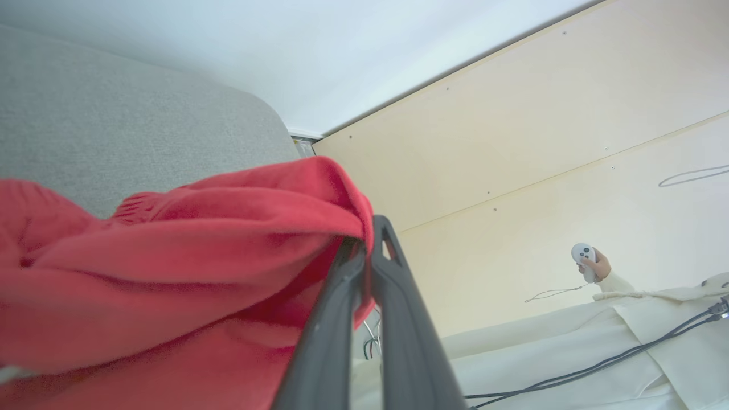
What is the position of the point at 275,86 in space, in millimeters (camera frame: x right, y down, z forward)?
(-222, -324, 673)

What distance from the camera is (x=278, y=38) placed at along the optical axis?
54.2 cm

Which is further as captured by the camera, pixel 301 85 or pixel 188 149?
pixel 301 85

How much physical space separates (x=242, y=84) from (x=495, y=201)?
2.857 ft

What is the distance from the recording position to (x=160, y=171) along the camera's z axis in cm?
32.0

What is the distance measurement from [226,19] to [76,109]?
0.948 ft

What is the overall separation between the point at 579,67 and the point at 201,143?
3.493 ft

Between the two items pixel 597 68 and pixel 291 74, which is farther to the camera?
pixel 597 68

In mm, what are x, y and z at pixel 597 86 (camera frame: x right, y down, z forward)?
(723, -410, 830)

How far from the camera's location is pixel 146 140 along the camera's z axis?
12.67 inches

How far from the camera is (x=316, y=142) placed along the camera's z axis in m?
1.147

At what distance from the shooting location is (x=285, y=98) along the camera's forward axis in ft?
2.422

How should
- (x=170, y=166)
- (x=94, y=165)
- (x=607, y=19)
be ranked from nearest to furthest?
(x=94, y=165) < (x=170, y=166) < (x=607, y=19)

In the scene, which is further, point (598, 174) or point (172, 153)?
point (598, 174)

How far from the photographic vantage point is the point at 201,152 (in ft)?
1.298

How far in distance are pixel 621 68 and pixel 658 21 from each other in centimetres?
16.4

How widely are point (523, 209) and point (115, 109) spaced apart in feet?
3.569

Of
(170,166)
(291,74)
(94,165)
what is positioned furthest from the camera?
(291,74)

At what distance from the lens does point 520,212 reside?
98.0 cm

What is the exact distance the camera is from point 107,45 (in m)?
0.371

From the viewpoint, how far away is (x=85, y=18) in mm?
322

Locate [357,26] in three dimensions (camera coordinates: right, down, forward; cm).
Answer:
(-1.9, -43.1, 61.1)

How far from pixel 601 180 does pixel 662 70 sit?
36.7 cm
